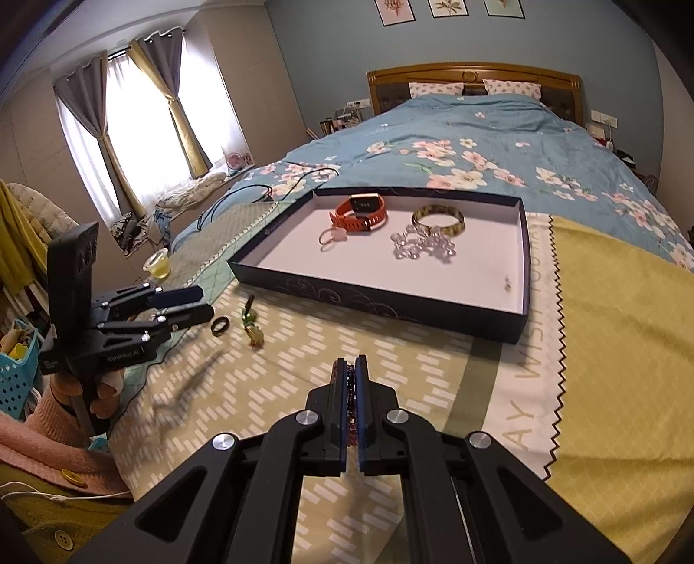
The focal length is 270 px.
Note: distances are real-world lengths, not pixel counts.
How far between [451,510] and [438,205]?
0.321m

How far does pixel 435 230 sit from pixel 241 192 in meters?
0.886

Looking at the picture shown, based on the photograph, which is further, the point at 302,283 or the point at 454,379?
the point at 302,283

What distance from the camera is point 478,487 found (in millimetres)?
50

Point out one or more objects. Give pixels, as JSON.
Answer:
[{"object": "purple beaded bracelet", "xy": [349, 393]}, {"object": "blue basket", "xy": [18, 382]}]

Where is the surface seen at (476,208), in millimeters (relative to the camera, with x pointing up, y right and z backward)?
(110, 153, -279)

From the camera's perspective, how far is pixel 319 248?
308 millimetres

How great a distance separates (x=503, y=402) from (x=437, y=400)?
4.3cm

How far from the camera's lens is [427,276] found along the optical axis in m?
0.233

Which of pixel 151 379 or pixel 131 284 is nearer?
pixel 151 379

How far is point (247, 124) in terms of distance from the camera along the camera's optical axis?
197.6cm

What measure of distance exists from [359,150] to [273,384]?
100.0 cm

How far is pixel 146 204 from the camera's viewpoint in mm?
1770

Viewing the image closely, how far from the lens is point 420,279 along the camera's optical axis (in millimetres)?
233

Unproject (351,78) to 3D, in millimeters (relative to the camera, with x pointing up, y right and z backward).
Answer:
(2096, 30, -1873)

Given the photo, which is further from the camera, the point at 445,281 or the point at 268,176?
the point at 268,176

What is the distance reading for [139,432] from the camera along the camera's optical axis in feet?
0.567

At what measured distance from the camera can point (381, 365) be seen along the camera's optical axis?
7.20 inches
